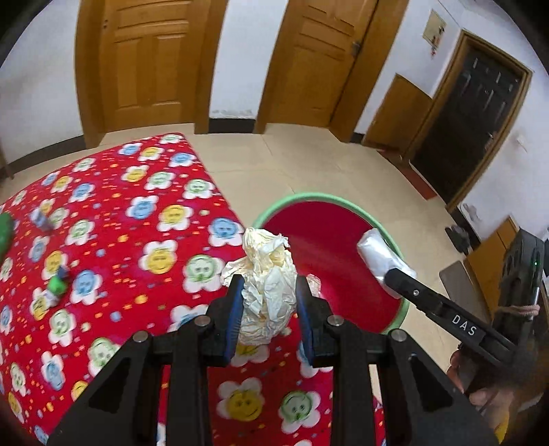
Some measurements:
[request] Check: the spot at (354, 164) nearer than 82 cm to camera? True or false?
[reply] false
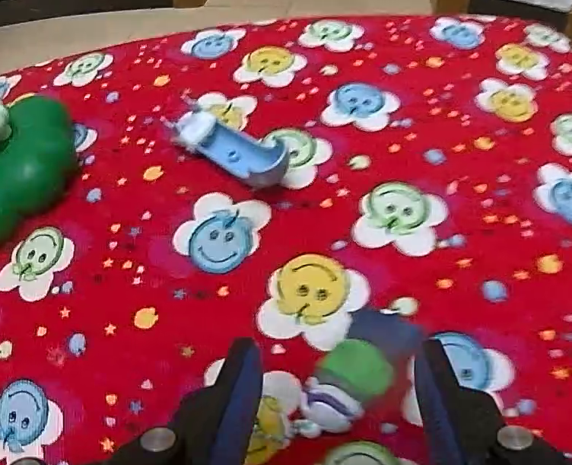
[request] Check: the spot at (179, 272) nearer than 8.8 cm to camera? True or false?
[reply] false
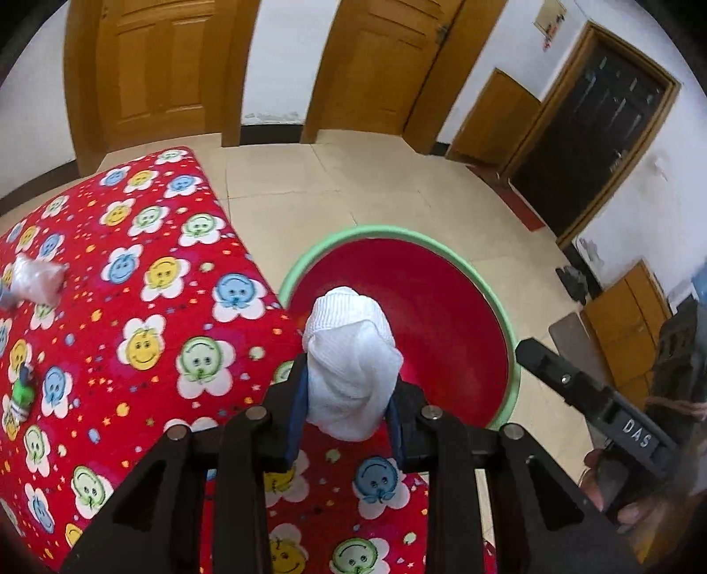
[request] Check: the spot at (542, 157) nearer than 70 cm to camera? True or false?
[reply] false
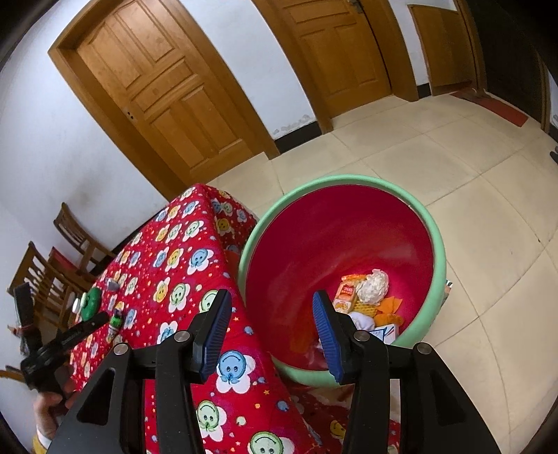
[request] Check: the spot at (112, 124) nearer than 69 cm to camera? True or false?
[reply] false
